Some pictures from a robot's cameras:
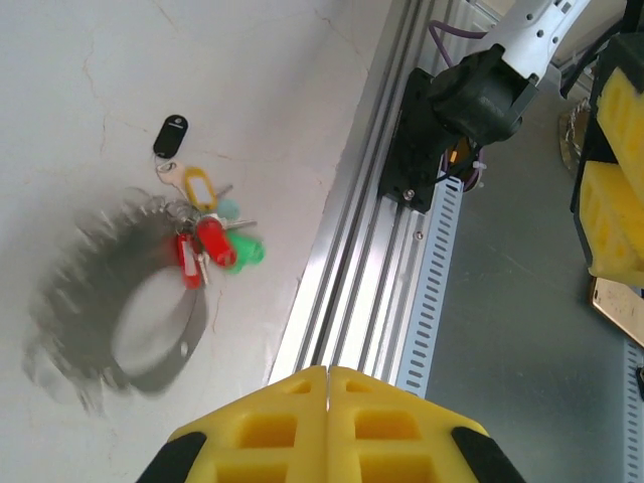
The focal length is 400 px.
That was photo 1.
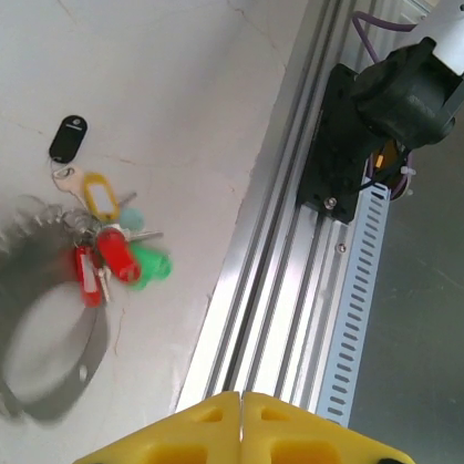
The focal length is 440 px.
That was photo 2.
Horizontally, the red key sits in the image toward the left.
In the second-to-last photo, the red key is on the left.
